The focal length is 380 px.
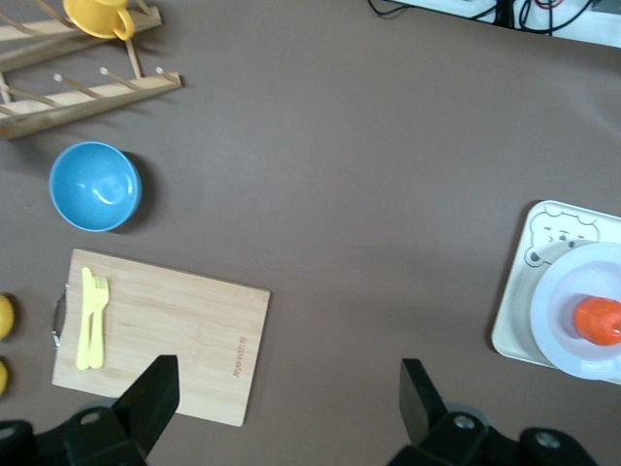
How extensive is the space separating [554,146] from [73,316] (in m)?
0.84

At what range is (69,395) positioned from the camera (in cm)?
64.4

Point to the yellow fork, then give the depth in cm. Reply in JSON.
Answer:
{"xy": [97, 318], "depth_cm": 61.4}

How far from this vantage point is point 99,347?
0.62 metres

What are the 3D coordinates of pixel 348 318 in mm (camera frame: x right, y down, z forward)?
(59, 136, 628)

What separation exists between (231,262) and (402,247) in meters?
0.28

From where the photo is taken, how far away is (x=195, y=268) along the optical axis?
2.045ft

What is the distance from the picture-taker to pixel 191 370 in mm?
625

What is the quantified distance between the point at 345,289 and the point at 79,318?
1.464 feet

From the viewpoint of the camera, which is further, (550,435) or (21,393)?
(21,393)

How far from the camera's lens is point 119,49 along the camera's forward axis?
0.60 metres

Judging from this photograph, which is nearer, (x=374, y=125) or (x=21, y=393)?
(x=374, y=125)

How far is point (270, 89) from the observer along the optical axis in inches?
23.58

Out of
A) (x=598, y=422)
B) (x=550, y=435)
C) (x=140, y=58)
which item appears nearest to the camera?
(x=550, y=435)

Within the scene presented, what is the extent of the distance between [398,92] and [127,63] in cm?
43.7

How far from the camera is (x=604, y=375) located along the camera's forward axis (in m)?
0.62

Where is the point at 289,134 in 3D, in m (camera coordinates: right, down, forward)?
(-0.038, -0.165, 0.604)

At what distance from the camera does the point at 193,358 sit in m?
0.62
